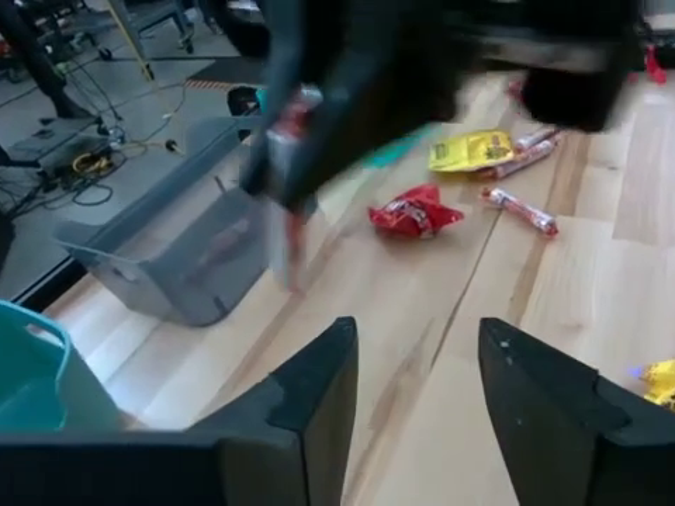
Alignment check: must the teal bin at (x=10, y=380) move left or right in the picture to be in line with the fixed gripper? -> Right
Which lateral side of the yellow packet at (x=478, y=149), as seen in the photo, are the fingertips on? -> Left
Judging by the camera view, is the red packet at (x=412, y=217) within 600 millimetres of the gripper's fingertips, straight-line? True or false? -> True
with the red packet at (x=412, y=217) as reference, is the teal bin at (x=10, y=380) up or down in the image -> Down
